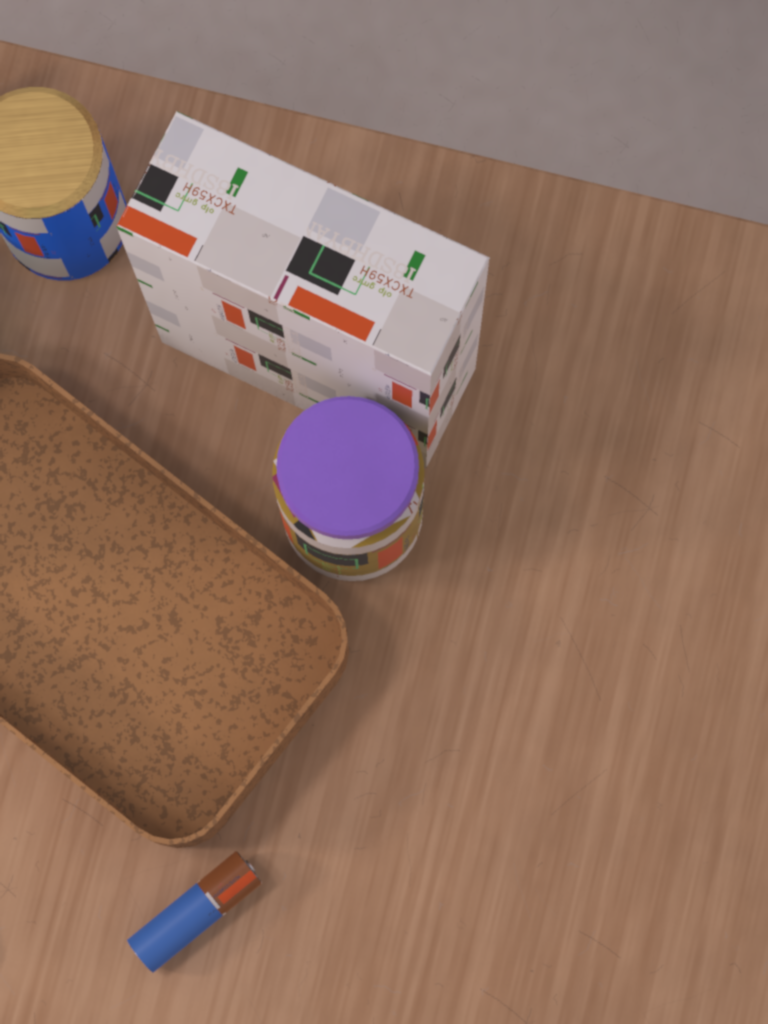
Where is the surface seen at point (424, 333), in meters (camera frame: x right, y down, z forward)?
(0.018, -0.078, 1.087)

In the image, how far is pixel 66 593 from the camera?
1.280m

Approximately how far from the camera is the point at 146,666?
1273mm

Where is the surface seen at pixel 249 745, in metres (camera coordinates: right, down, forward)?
(-0.068, 0.118, 1.266)

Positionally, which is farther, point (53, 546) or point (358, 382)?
point (53, 546)

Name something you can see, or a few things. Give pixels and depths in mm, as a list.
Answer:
- box [302, 281]: 1092 mm
- jar [350, 487]: 1159 mm

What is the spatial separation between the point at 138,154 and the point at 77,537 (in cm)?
20.8

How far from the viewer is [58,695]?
4.170 ft

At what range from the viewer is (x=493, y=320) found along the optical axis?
4.293 feet

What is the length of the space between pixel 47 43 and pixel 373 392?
1071 mm

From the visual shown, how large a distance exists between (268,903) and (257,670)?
11.7cm

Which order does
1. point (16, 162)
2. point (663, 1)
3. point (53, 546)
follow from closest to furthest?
point (16, 162) → point (53, 546) → point (663, 1)

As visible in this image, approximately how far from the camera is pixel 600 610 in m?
1.282

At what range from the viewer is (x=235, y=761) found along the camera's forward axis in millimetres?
1265

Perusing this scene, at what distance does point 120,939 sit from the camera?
1255mm

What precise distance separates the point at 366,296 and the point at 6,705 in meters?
0.322

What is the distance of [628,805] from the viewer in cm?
126.5

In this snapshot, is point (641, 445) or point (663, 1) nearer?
point (641, 445)
